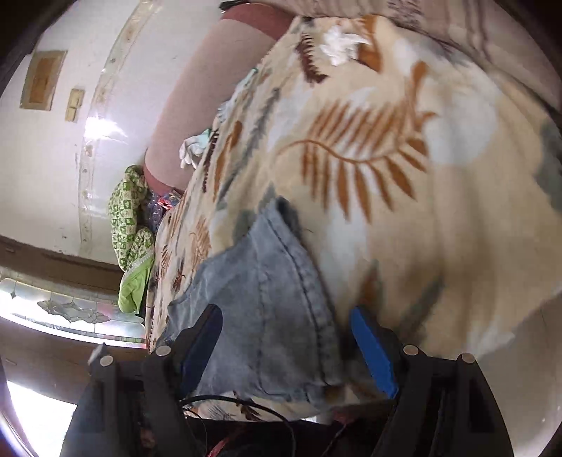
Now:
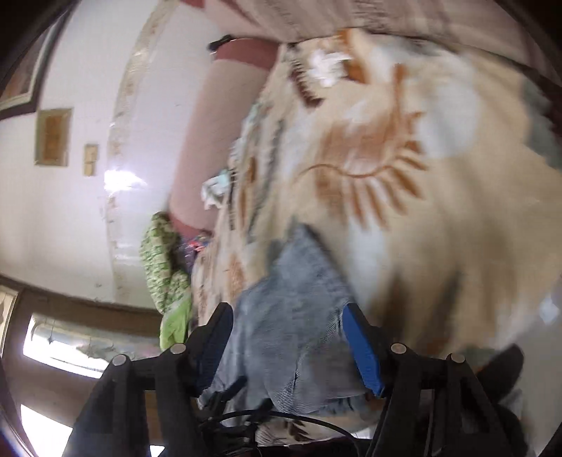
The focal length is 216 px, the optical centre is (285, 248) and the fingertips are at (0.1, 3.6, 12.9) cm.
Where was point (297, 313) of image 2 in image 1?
[261, 287]
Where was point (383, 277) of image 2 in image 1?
[359, 269]
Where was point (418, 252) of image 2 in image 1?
[400, 251]
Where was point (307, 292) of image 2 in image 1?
[274, 267]
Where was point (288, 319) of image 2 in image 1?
[252, 292]
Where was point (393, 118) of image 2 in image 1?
[400, 112]
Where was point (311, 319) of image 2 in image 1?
[275, 295]
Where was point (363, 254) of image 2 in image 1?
[341, 241]
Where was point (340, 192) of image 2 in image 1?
[326, 173]
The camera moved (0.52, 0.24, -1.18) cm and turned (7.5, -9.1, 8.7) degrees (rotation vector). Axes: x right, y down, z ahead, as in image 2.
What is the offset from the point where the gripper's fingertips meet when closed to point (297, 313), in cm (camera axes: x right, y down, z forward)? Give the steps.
Same point in image 1: (261, 287)
Lens distortion: small
With the camera's turn undone = (261, 287) rotated by (-7.5, 9.1, -8.7) degrees = (304, 318)
Parallax in x = 304 - 297 = 7 px, too small to triangulate
Depth by eye ≈ 20.4 cm
Right of the camera ≈ 1.2 cm
Down from the camera ≈ 6.4 cm
Offset = (right, down, depth) - fingertips = (1.2, 6.4, 20.4) - (0.1, 3.6, 12.9) = (1.1, 2.8, 7.5) cm
Is that point where the fingertips would close? no
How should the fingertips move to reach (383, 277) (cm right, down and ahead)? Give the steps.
Same point in image 1: (359, 269)
Lens distortion: too large to triangulate
Depth by eye ≈ 13.7 cm
Right of the camera ≈ 6.8 cm
Down from the camera ≈ 2.0 cm
Offset = (right, down, depth) - fingertips = (6.8, 2.0, 13.7) - (0.1, 3.6, 12.9) = (6.7, -1.6, 0.8) cm
Is that point where the fingertips would close? no
